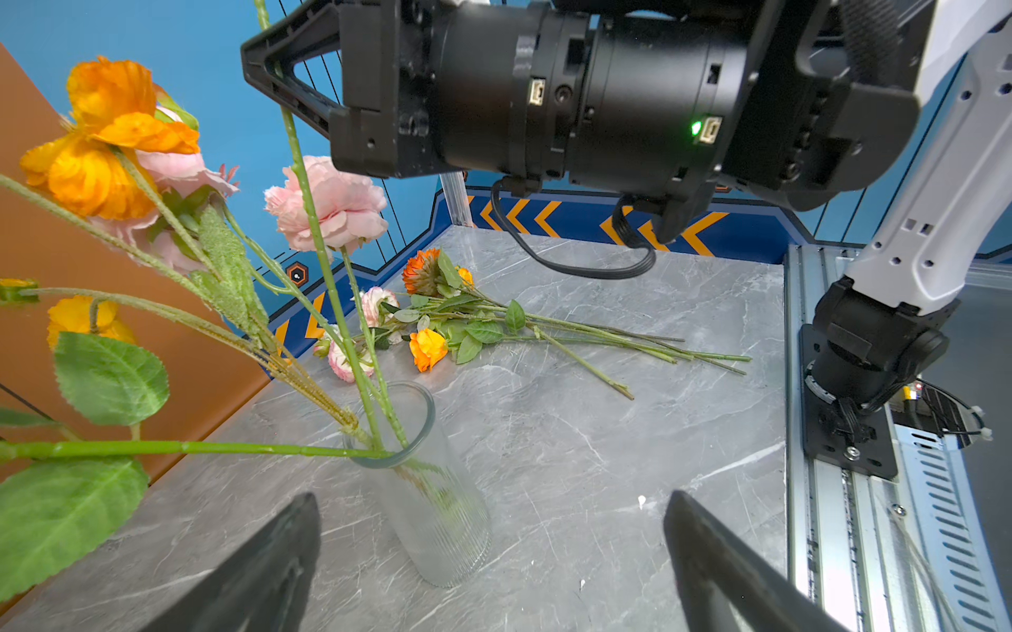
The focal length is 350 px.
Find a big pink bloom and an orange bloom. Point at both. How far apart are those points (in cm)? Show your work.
Big pink bloom: at (349, 200), depth ≈ 24.0 cm
Orange bloom: at (419, 275), depth ≈ 61.9 cm
Gap in the image plane ≈ 3.4 cm
Depth gap = 61.9 − 24.0 = 37.9 cm
Distance = √(gap in the image plane² + depth gap²) = √(3.4² + 37.9²) = 38.1 cm
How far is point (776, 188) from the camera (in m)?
0.131
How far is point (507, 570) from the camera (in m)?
0.348
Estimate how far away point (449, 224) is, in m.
0.993
